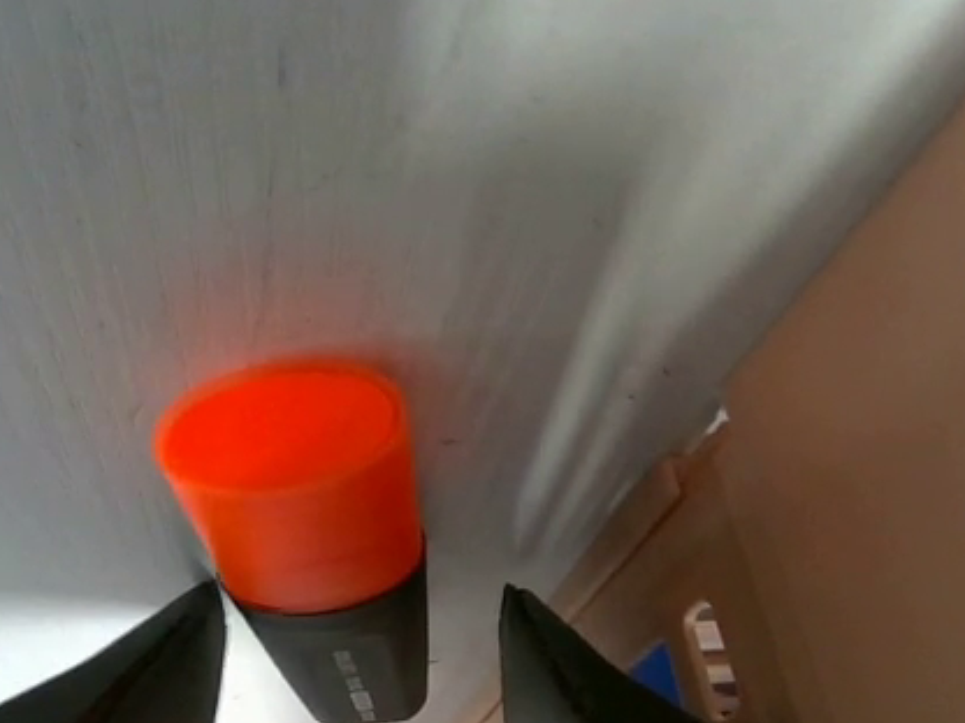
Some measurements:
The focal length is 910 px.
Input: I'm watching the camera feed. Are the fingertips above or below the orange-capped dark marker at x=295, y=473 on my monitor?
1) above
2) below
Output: 2
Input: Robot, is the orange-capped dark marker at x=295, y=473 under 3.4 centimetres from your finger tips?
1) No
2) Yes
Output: 1
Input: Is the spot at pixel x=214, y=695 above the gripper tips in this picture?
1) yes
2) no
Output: 2
